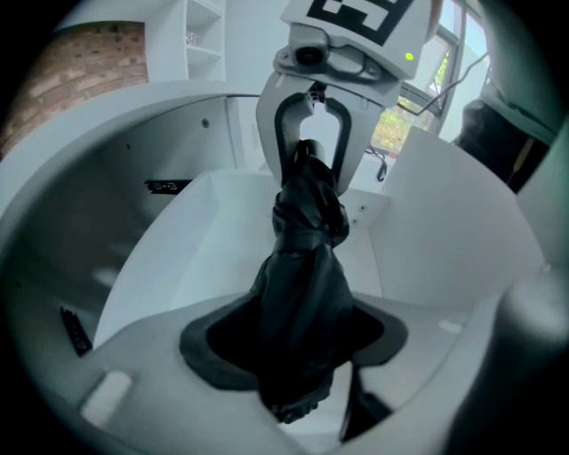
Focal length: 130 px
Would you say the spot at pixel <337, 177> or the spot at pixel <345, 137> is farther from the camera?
The spot at pixel <337, 177>.
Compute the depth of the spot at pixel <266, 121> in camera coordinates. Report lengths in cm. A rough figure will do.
~11 centimetres.
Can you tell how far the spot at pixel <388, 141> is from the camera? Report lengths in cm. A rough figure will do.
~101 centimetres.
